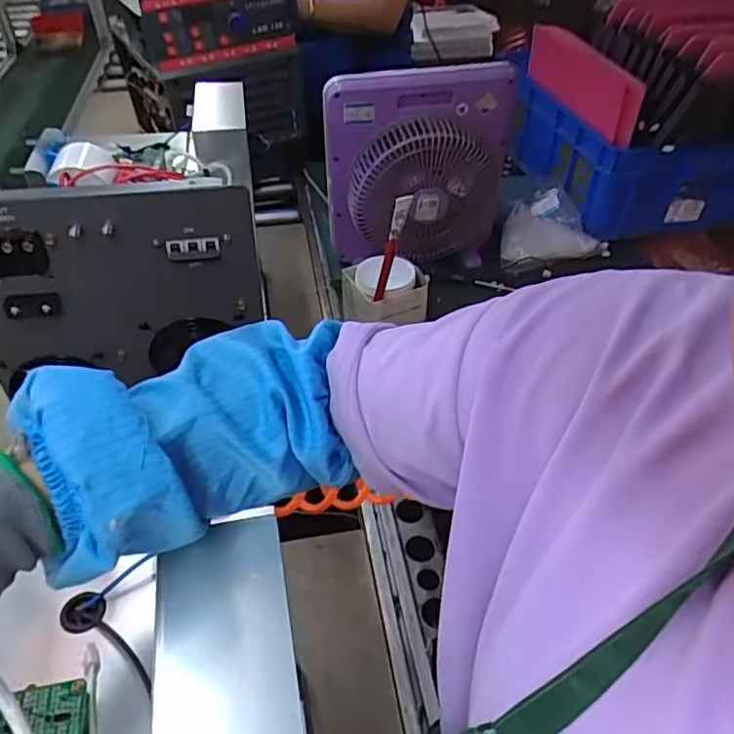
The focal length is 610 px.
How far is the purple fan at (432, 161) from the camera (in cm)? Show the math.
Edge pixels: (419, 68), (419, 262)
True size ≈ 33.3 cm
Size in pixels = 262 - 68 = 194 px
Distance = focal length × true size / size in pixels = 610 × 33.3 / 194 = 104.7 cm
